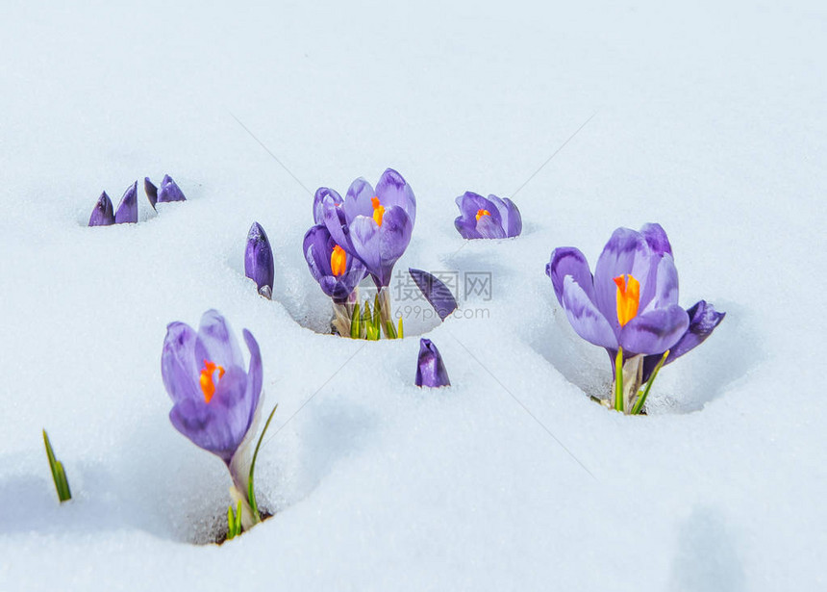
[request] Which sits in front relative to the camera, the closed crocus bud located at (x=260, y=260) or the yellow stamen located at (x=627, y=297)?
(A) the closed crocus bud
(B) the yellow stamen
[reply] B
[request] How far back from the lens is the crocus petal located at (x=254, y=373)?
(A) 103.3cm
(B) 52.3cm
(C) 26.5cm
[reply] C
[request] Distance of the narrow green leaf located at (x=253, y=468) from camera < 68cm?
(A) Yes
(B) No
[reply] A
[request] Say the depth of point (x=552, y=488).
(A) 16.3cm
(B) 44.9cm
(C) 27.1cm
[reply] C
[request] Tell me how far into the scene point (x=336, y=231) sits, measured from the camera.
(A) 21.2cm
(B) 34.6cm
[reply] B
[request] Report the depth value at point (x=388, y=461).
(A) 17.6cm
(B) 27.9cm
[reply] B
